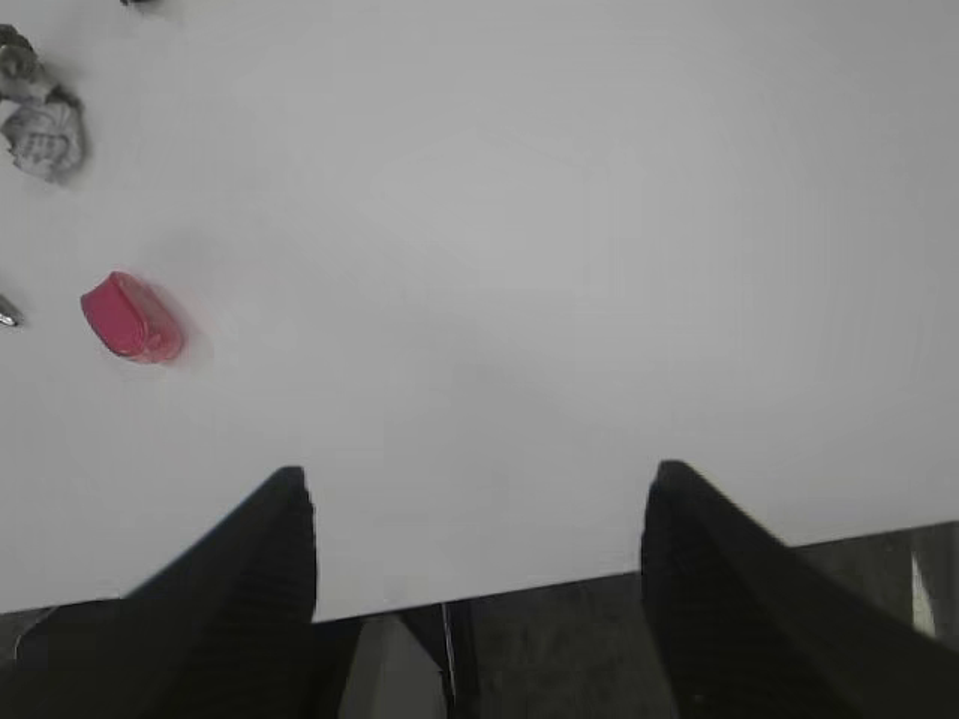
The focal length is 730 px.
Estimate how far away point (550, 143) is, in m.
0.335
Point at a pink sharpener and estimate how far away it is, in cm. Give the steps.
Position in the image: (132, 315)
Edges: (101, 284), (166, 362)
Size in the image = sqrt((166 - 101)**2 + (362 - 284)**2) = 102 px
Real size ~ 4.0 cm
Distance = focal length * real size / size in the image = 730 * 4.0 / 102 = 28.6 cm
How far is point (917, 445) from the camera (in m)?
0.332
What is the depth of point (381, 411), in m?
0.327
